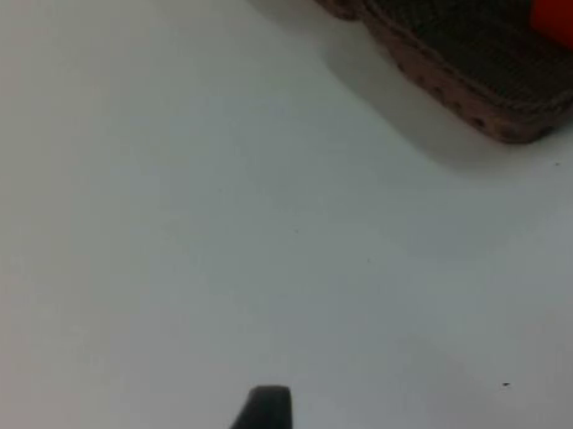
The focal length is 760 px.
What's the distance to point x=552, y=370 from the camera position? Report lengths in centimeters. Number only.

42.8

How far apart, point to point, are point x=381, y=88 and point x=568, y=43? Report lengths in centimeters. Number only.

14.7

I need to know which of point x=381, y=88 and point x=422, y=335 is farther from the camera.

point x=381, y=88

